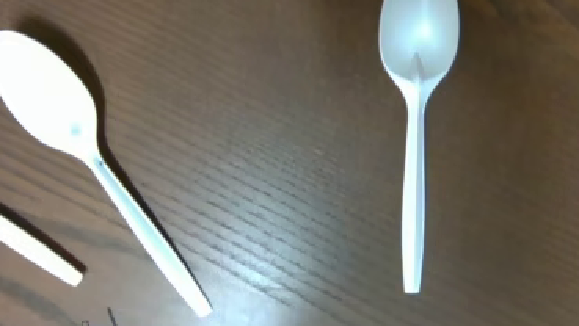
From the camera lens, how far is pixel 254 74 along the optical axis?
25.8 centimetres

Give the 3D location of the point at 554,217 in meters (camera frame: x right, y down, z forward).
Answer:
(0.139, 0.028, 0.253)

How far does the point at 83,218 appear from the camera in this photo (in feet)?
0.916

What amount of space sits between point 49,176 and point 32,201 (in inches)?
0.67

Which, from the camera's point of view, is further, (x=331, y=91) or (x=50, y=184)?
(x=50, y=184)

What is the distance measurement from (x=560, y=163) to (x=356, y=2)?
0.434 ft

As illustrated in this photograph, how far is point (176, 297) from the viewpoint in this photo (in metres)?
0.281

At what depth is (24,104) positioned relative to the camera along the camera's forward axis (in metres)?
0.262

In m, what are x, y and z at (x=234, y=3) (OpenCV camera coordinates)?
(-0.026, -0.077, 0.253)

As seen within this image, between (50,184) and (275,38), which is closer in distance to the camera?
(275,38)

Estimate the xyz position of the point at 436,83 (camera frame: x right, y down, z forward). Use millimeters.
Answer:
(73, -39, 248)

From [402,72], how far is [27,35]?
18.5 centimetres

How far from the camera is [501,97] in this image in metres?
0.246

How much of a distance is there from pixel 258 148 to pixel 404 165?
0.075 metres

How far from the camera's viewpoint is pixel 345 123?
0.841ft

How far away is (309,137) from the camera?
260 millimetres

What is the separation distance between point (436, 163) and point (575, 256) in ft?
0.299

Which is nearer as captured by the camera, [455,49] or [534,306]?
[455,49]

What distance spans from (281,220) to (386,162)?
0.062m

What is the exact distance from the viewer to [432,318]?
26.8 cm

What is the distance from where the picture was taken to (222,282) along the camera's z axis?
10.90 inches
